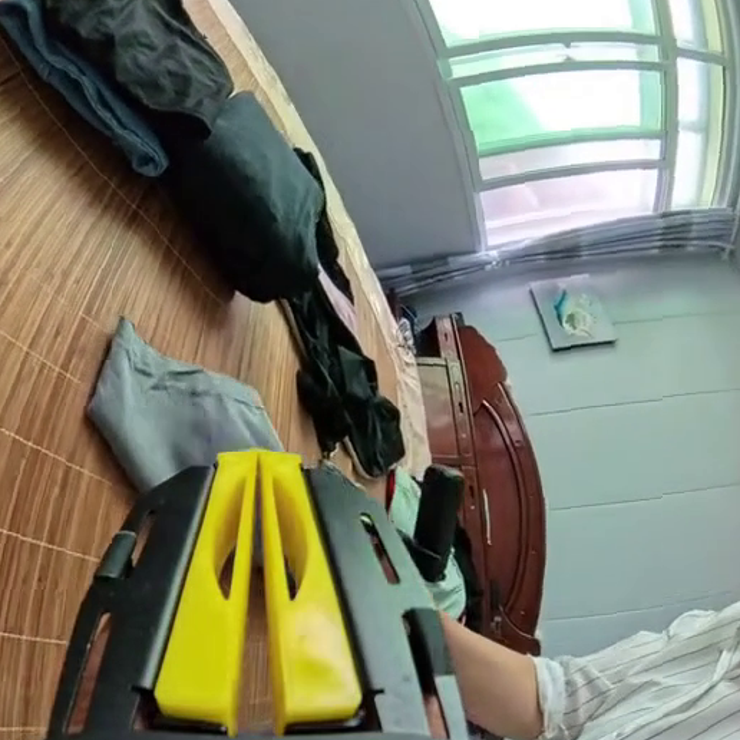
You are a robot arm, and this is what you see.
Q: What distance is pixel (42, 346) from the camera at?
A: Approx. 26.4 centimeters.
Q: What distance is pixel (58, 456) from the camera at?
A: Approx. 25.2 centimeters.
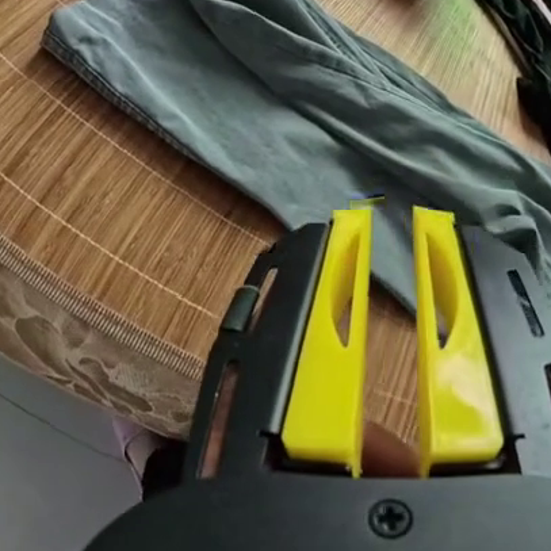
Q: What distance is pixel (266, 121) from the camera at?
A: Approx. 33.9 centimeters.
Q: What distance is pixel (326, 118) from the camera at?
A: Approx. 35.8 centimeters.
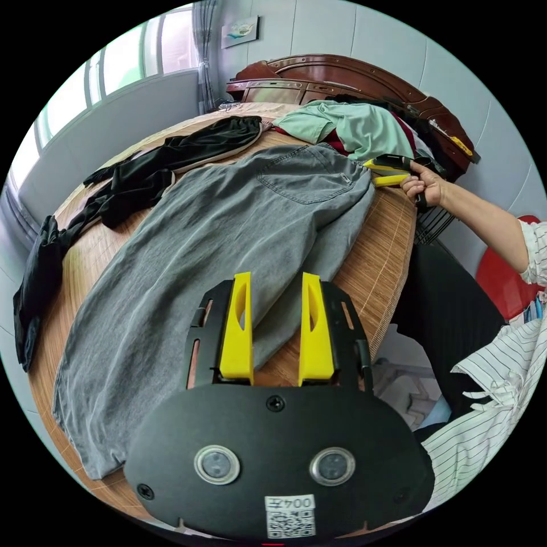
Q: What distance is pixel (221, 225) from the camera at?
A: Approx. 24.7 centimeters.
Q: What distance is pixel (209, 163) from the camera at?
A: Approx. 38.9 centimeters.
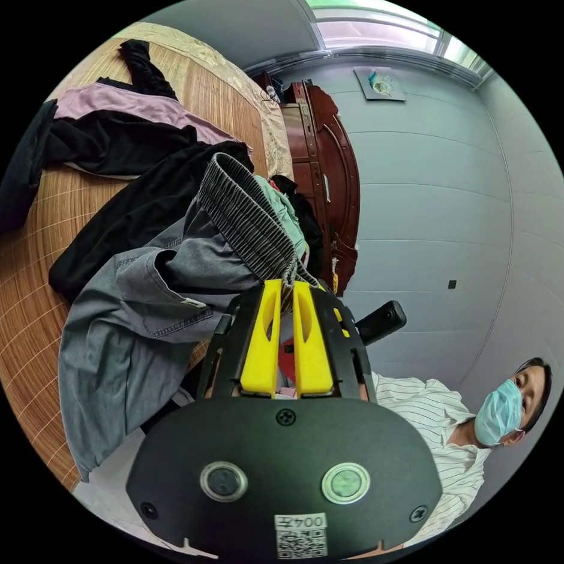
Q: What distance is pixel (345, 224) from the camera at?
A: Approx. 181.7 centimeters.
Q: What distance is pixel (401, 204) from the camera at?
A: Approx. 154.3 centimeters.
